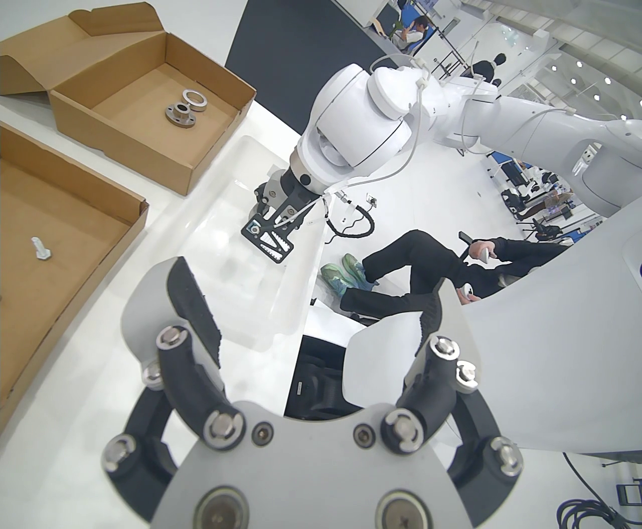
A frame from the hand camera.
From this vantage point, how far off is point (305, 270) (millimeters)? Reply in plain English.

The camera is 420 mm from point (305, 270).

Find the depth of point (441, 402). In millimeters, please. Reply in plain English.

Depth: 66 mm.

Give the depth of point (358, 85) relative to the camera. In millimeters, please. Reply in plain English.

I'd estimate 235 mm.

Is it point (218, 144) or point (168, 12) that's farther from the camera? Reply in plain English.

It's point (168, 12).

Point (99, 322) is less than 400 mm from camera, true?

yes

